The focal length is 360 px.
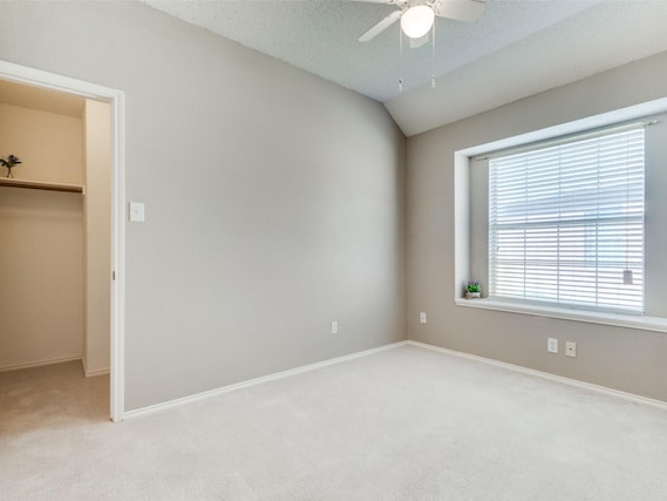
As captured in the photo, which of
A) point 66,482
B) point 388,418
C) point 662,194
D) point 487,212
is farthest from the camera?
point 487,212

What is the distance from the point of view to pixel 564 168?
3292 mm

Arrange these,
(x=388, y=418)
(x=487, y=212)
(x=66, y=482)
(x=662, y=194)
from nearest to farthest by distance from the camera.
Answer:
(x=66, y=482) → (x=388, y=418) → (x=662, y=194) → (x=487, y=212)

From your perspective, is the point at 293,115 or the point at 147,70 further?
the point at 293,115

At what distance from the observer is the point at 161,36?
2473 millimetres

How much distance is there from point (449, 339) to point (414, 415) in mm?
1669

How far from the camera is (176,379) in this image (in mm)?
2547

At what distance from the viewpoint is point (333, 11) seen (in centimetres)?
244

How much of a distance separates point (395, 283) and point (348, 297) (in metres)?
0.74

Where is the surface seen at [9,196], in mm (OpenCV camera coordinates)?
(-3074, -513, 3361)

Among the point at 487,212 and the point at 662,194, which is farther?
the point at 487,212

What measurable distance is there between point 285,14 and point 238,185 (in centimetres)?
127

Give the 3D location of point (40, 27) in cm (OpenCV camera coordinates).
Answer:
(-170, -129, 205)

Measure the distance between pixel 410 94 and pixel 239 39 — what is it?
1794mm

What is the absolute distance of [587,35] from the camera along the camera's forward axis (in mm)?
2594

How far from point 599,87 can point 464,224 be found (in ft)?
5.39

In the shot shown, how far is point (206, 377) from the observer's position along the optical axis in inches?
106

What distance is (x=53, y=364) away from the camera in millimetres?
3499

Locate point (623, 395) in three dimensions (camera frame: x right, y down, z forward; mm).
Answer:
(2177, 1093, 2705)

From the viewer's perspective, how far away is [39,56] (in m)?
2.06

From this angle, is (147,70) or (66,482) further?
(147,70)

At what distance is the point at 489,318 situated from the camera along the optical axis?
139 inches

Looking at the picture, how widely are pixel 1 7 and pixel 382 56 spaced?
2.52m
